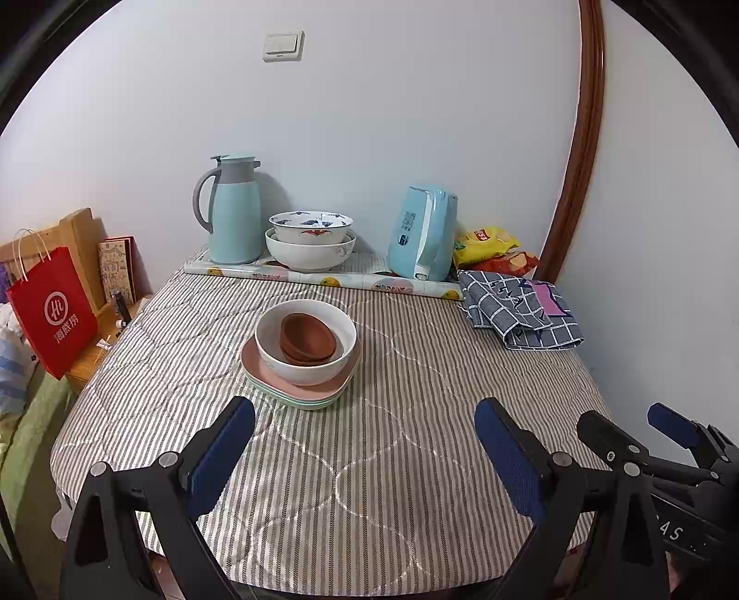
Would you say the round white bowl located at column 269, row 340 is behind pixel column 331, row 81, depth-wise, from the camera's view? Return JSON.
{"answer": false}
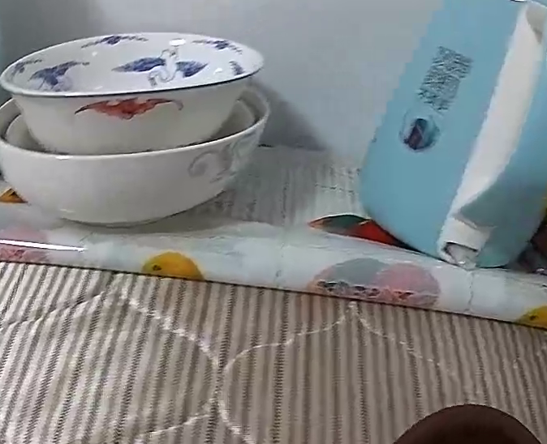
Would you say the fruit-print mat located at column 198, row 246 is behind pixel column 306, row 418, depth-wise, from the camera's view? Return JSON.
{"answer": true}
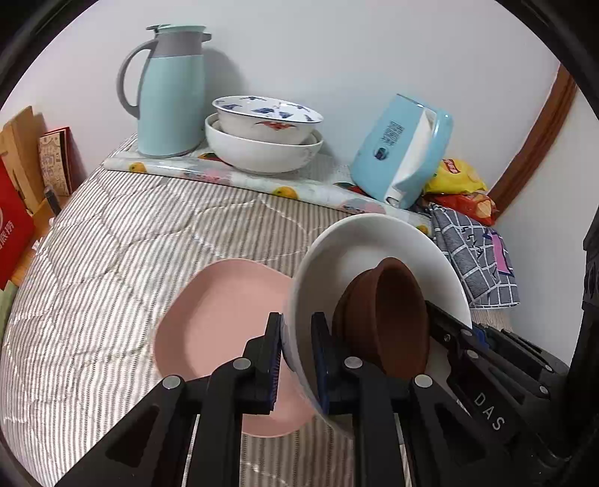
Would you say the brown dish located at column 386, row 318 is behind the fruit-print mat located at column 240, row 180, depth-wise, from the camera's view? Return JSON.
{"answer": false}
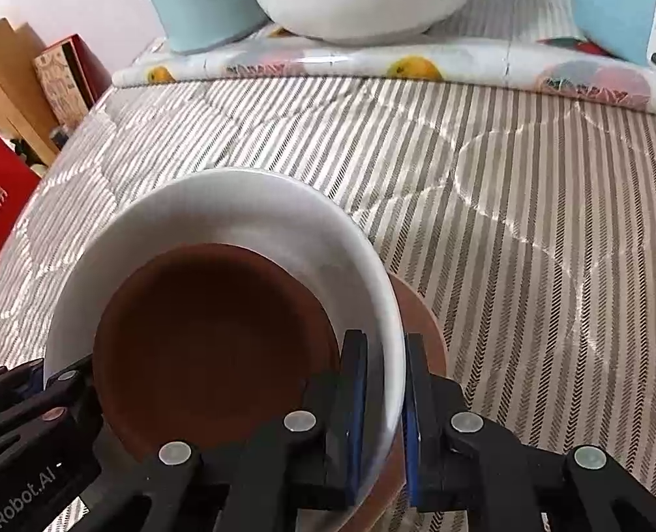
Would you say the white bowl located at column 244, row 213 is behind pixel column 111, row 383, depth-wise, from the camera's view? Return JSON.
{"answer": true}
